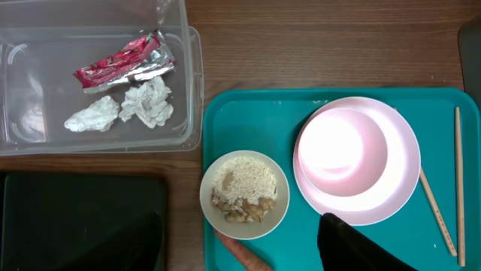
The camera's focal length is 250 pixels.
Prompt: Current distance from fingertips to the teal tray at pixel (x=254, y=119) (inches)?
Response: 11.2

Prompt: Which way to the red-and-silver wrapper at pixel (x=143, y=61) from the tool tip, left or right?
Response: left

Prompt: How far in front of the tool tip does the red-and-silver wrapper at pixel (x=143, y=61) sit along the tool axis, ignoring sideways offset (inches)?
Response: 10.9

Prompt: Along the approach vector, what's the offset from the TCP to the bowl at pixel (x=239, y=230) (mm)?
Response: 176

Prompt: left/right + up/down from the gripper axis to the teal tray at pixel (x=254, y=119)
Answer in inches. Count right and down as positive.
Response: [0.8, 2.7]

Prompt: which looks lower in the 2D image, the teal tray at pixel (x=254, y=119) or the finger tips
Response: the finger tips

